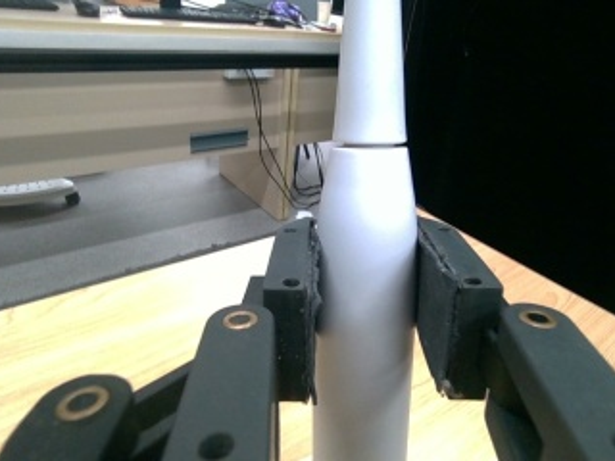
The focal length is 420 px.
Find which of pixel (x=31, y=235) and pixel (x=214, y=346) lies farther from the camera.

pixel (x=31, y=235)

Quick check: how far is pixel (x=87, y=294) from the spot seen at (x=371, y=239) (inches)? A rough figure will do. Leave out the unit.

14

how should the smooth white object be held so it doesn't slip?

grip it evenly from both sides around the wider lower body, firmly but without squeezing too hard.

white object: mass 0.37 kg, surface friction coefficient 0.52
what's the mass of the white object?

0.37 kg

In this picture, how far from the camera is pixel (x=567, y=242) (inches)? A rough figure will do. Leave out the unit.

39

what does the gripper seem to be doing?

grasping an upright white object

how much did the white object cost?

can't tell from the photo

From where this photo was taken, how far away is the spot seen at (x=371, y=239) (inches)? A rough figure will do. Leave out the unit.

3

